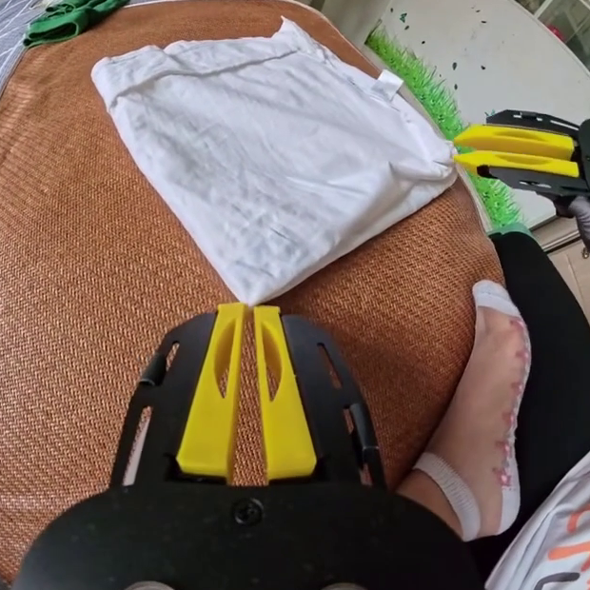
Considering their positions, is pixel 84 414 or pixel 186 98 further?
pixel 186 98

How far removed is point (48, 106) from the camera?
26.9 centimetres

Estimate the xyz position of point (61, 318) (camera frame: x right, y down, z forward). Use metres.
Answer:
(-0.254, 0.023, 0.219)

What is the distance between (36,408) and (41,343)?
2.94 inches

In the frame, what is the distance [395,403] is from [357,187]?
276 mm

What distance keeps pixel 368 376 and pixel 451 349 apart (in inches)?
5.79

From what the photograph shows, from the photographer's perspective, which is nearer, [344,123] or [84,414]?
[84,414]

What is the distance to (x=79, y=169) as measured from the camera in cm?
26.6

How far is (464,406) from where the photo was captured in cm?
28.8

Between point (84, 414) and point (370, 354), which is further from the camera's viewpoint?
point (370, 354)

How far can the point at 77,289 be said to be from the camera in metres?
0.234

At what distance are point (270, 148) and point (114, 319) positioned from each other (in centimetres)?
29.1

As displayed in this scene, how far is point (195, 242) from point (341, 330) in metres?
0.193

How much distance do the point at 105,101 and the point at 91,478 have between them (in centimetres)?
53.9

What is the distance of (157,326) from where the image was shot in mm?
253

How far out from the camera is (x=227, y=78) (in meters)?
0.366

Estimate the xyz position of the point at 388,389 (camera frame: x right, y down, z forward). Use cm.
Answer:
(11.5, 11.1, 30.2)

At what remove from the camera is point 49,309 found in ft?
0.707

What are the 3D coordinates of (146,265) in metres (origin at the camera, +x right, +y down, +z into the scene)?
(-0.164, -0.035, 0.265)

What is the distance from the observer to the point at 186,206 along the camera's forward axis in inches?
11.19

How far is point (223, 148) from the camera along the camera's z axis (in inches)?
12.45
